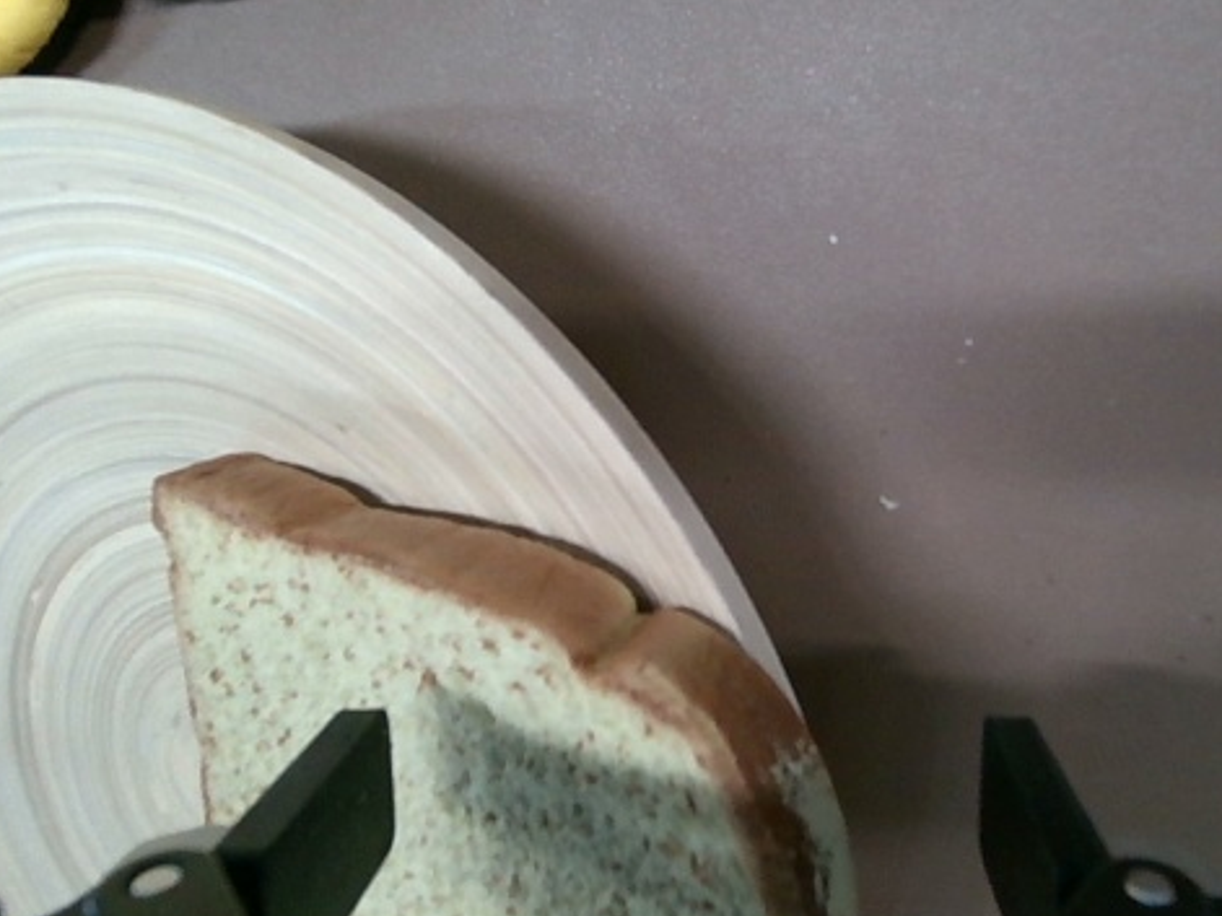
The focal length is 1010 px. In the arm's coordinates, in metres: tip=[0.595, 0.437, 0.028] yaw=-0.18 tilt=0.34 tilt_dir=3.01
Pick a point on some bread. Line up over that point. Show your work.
Bread: pixel (522, 756)
Going straight down, the gripper lands at: (695, 738)
Gap right in the image ≈ -0.012 m
Gap up in the image ≈ 0.011 m
Image right, in the arm's axes = (cos(yaw), sin(yaw)) = (cos(-0.18), sin(-0.18)) = (0.984, -0.179)
Image up, in the arm's axes = (-sin(yaw), cos(yaw)) = (0.179, 0.984)
Move = gap right × image right + gap up × image up = -0.012 × (0.984, -0.179) + 0.011 × (0.179, 0.984) = (-0.010, 0.013) m
Goal = tip + move = (0.595, 0.437) + (-0.010, 0.013) = (0.585, 0.450) m
Length of the move = √((-0.010)² + 0.013²) = 0.016 m
Lined up before the move (within 0.02 m)? 0.016 < 0.02, so yes
